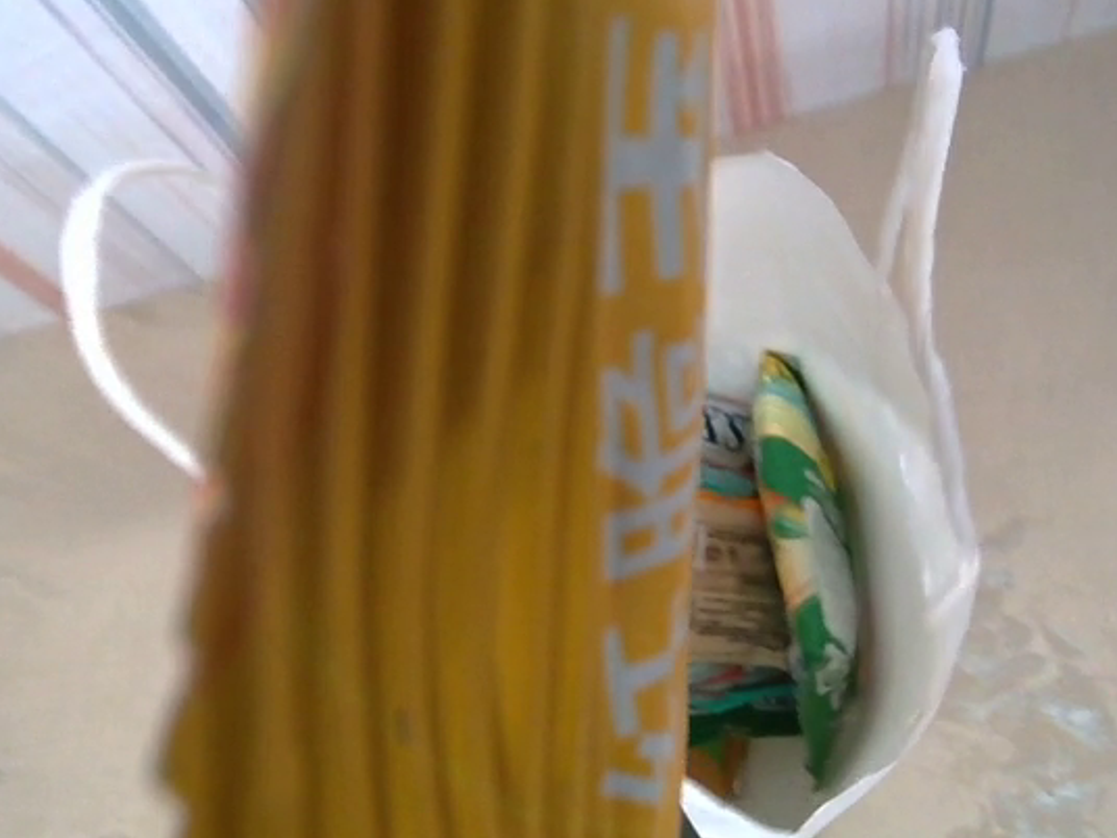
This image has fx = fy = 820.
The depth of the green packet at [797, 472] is 330 millimeters.
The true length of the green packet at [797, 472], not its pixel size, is 152 millimeters.
